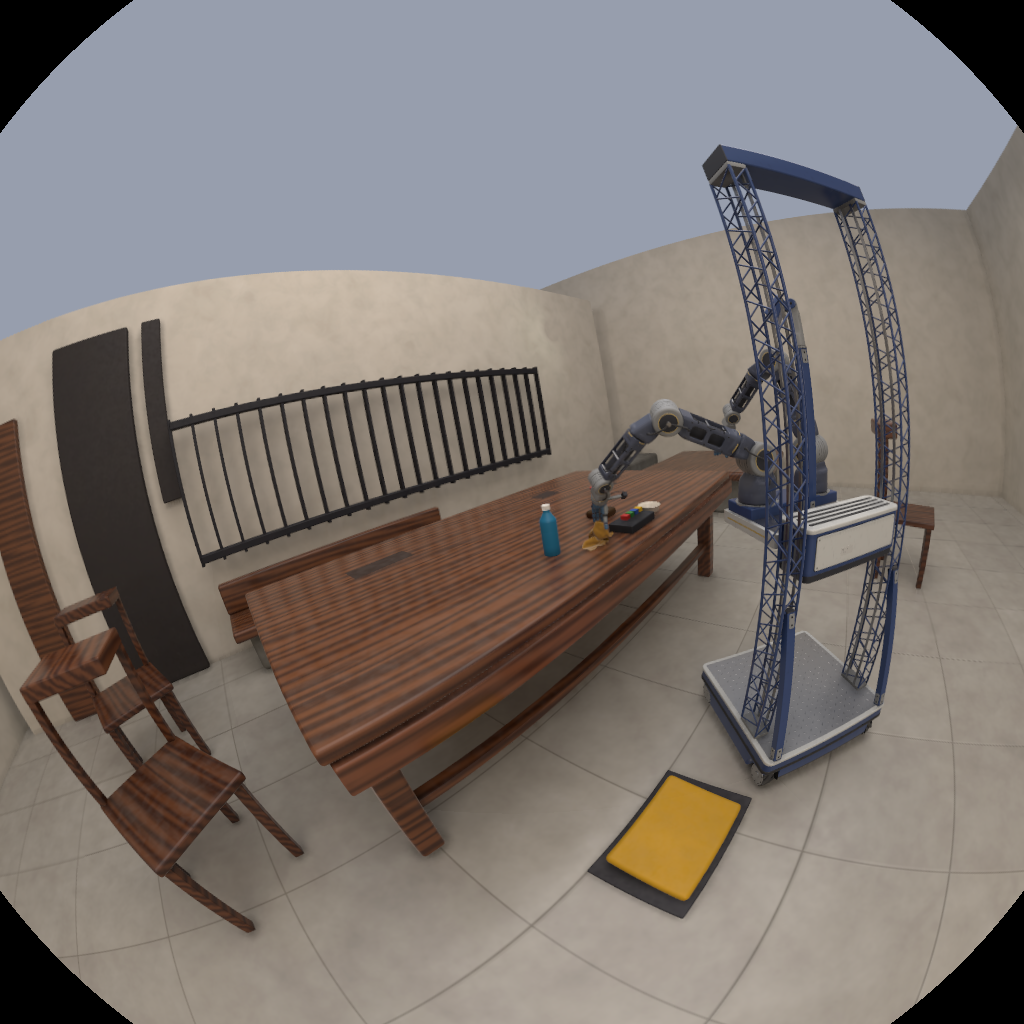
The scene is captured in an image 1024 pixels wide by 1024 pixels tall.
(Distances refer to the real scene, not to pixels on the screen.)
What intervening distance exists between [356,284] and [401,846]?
395.3cm

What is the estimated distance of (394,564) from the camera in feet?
5.52

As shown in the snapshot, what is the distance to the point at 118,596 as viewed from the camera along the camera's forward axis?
126.8 centimetres

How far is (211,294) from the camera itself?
202.8 cm

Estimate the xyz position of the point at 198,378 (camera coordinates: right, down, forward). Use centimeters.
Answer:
(-236.7, -100.8, 209.5)

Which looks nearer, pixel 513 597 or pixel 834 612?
pixel 513 597

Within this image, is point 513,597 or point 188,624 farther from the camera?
point 188,624

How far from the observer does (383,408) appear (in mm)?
3256

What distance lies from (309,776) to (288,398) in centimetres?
250.2

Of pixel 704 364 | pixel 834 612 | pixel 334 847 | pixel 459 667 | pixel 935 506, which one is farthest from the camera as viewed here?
pixel 704 364

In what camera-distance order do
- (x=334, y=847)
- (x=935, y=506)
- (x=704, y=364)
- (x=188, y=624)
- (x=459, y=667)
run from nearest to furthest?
(x=459, y=667)
(x=334, y=847)
(x=188, y=624)
(x=935, y=506)
(x=704, y=364)

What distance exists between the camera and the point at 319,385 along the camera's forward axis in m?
2.82

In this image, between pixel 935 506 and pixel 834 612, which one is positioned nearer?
pixel 834 612

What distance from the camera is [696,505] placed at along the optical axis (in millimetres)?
1862

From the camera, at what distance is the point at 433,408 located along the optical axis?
3.62 metres

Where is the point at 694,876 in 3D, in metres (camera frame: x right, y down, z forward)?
(0.526, 1.051, 0.656)

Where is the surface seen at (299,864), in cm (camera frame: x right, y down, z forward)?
(-77.2, 128.0, 81.4)

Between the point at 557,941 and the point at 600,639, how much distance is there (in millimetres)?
1636

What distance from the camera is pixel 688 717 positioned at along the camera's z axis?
1.36 m

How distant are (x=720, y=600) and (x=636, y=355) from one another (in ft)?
14.38

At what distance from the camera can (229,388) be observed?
228.7 cm

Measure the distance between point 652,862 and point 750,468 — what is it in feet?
4.19

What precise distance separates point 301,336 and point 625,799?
3.65 metres
